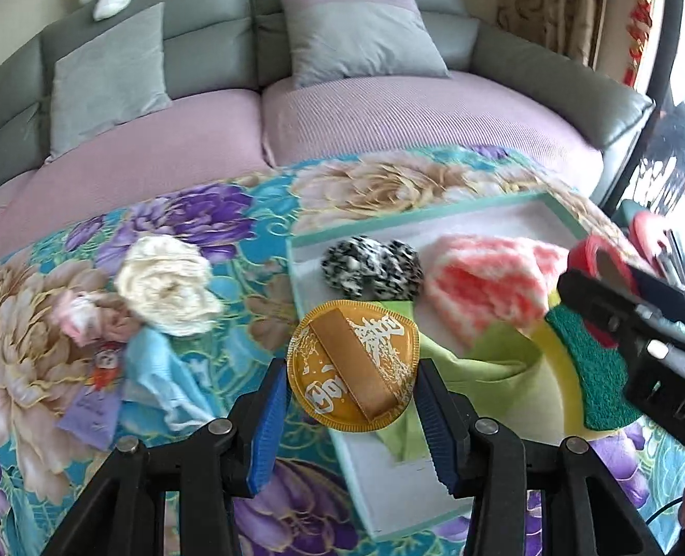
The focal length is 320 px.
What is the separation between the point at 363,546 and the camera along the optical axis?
14.2 cm

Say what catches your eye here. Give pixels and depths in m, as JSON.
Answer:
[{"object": "small lavender pouch", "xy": [92, 411], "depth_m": 0.170}, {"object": "pink-and-white fuzzy cloth", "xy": [491, 287], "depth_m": 0.217}, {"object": "lilac seat cover", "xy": [403, 121], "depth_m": 0.498}, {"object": "light blue cloth", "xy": [159, 380], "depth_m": 0.150}, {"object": "pale pink crumpled cloth", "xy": [86, 315], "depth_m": 0.192}, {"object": "light green folded cloth", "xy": [480, 370], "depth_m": 0.179}]

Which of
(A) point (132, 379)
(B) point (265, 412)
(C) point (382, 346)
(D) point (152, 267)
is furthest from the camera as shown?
(D) point (152, 267)

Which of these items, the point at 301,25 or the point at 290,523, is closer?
the point at 290,523

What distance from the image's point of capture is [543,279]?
200 millimetres

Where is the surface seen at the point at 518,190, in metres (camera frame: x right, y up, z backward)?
(0.226, 0.114, -0.354)

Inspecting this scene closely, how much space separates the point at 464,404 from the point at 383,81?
0.74m

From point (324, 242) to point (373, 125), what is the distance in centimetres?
32.0

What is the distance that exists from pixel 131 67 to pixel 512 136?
0.92 metres

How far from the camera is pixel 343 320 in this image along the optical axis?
120mm

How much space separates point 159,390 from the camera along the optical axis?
15.2 centimetres

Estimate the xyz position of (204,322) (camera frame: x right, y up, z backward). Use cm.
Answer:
(-10.0, -3.1, -21.3)

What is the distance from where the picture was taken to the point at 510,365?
0.609ft

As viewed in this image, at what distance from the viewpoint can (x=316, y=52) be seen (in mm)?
618

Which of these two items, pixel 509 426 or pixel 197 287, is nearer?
pixel 509 426

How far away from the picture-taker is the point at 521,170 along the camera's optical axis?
1.269 ft

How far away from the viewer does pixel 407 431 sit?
184mm

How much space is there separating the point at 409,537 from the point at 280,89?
0.89 metres
